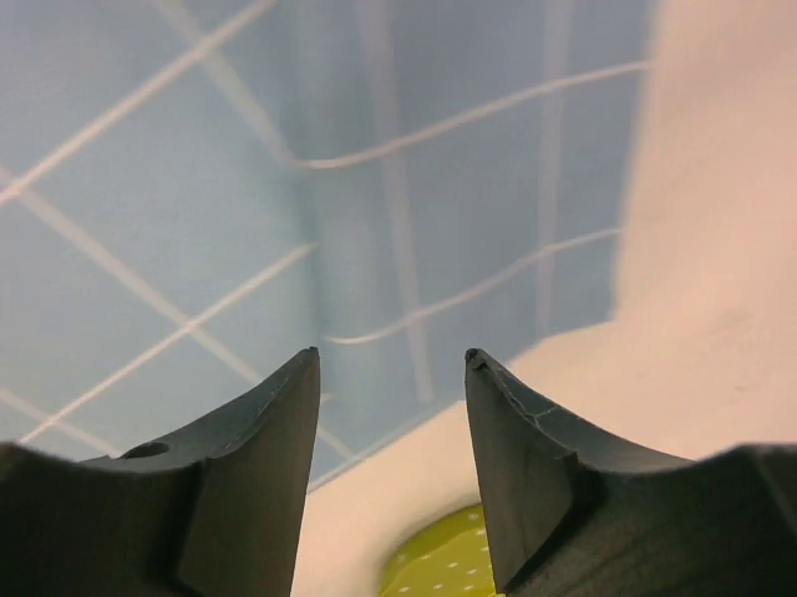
Robot, how far are your fingertips from the green dotted plate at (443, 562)?
13.1 inches
